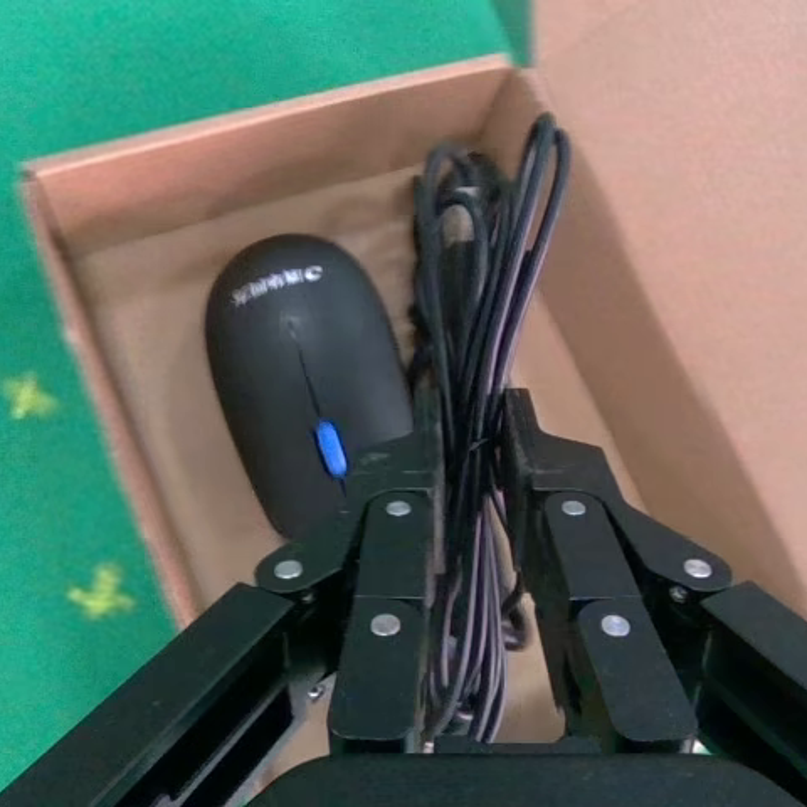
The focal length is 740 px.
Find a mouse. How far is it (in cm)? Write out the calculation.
Position in the image: (305, 365)
Opposite edges: (222, 408), (397, 350)
Apparent size = √((397 − 222)² + (408 − 350)²) = 184 px
True size ≈ 6.4 cm
Distance from the camera = focal length × true size / apparent size = 740 × 6.4 / 184 = 25.7 cm
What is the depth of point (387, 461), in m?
0.124
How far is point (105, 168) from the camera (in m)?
0.228
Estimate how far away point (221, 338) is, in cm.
24.8
